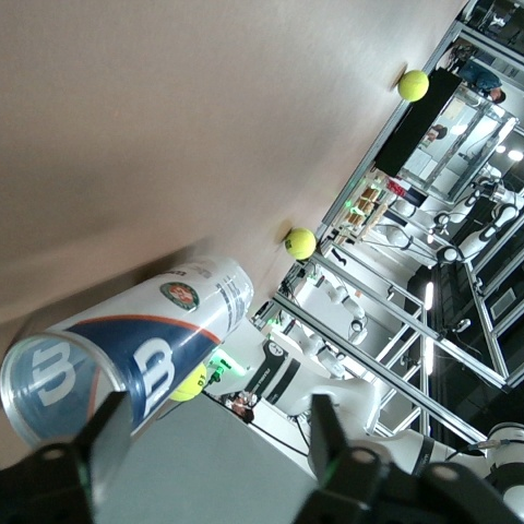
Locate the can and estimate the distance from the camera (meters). (130,354), 0.207 m
